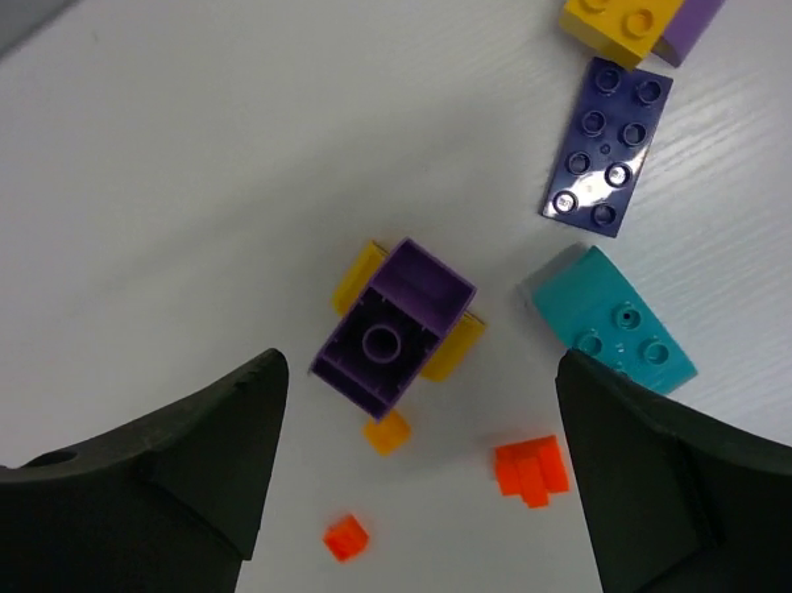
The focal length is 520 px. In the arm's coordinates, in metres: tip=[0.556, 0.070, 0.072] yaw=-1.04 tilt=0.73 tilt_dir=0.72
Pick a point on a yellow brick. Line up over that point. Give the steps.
Yellow brick: at (388, 434)
Going straight down, the gripper lands at: (432, 343)
Offset right in the image ≈ -0.029 m
Offset up in the image ≈ -0.057 m
Image right, in the arm's axes = (cos(yaw), sin(yaw)) = (cos(-1.04), sin(-1.04)) = (0.506, -0.862)
Image up, in the arm's axes = (-sin(yaw), cos(yaw)) = (0.862, 0.506)
Move = offset right × image right + offset up × image up = -0.029 × (0.506, -0.862) + (-0.057) × (0.862, 0.506) = (-0.064, -0.004) m
Target = tip + move = (0.556, 0.070) + (-0.064, -0.004) = (0.492, 0.066) m
Distance to move = √((-0.064)² + (-0.004)²) = 0.064 m
Lined up already (within 0.02 m)? 0.064 ≥ 0.02, so no
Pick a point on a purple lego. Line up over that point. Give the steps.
Purple lego: at (414, 299)
Going straight down, the gripper lands at: (432, 343)
Offset right in the image ≈ -0.006 m
Offset up in the image ≈ 0.013 m
Image right, in the arm's axes = (cos(yaw), sin(yaw)) = (cos(-1.04), sin(-1.04)) = (0.506, -0.862)
Image up, in the arm's axes = (-sin(yaw), cos(yaw)) = (0.862, 0.506)
Move = offset right × image right + offset up × image up = -0.006 × (0.506, -0.862) + 0.013 × (0.862, 0.506) = (0.008, 0.012) m
Target = tip + move = (0.556, 0.070) + (0.008, 0.012) = (0.564, 0.082) m
Distance to move = √(0.008² + 0.012²) = 0.014 m
Lined up already (within 0.02 m)? 0.014 < 0.02, so yes
